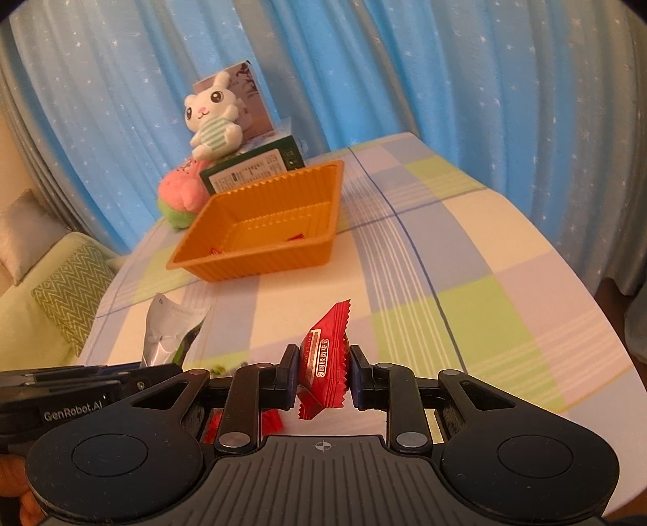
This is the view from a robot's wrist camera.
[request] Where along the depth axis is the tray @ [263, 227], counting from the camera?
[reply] 0.536 metres
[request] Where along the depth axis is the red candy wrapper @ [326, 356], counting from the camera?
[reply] 0.119 metres
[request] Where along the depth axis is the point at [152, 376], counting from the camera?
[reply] 0.161 metres
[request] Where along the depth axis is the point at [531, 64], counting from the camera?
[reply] 0.518 metres
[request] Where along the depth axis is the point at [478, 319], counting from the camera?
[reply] 0.271 metres
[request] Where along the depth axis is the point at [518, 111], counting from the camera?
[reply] 0.630 metres
